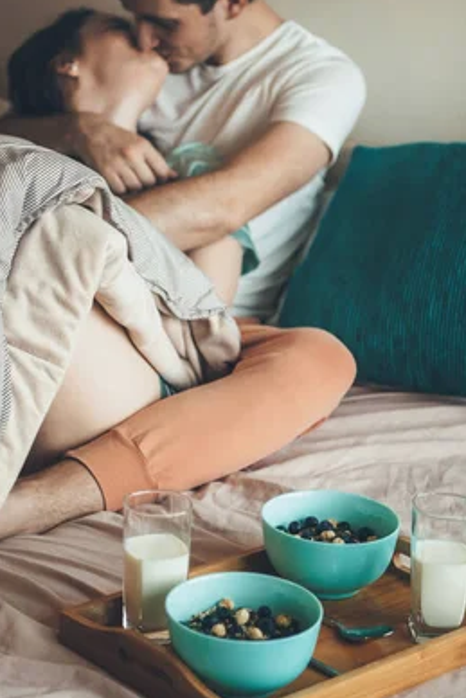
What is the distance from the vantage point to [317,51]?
7.49 feet

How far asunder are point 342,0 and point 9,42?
0.97m

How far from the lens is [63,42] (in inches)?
87.2

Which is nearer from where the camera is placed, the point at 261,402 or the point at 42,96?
the point at 261,402

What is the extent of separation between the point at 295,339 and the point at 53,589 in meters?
0.70

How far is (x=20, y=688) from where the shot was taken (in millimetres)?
1043

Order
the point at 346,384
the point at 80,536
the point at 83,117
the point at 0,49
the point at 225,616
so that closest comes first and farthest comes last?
the point at 225,616 < the point at 80,536 < the point at 346,384 < the point at 83,117 < the point at 0,49

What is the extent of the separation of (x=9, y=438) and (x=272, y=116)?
1.11 metres

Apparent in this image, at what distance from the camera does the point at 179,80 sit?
2440 millimetres

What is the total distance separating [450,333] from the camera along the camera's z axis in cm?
189

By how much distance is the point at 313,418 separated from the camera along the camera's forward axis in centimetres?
172

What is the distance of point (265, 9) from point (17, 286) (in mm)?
1207

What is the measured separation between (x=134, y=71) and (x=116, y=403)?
3.04 ft

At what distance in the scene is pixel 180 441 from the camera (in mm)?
1539

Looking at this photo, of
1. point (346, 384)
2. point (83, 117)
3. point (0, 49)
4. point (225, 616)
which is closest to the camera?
point (225, 616)

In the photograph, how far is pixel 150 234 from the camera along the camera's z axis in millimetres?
1623

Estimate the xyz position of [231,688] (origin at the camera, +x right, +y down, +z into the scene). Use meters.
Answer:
(0.00, 0.29, 0.99)

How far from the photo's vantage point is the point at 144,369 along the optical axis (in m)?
1.61

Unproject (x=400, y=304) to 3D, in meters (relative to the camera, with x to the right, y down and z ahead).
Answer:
(0.29, -0.08, 1.95)

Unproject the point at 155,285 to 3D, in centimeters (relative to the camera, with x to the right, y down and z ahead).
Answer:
(-11, -9, 157)

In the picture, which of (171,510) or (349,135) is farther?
(349,135)

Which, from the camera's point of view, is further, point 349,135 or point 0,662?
point 349,135

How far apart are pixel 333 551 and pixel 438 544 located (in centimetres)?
10
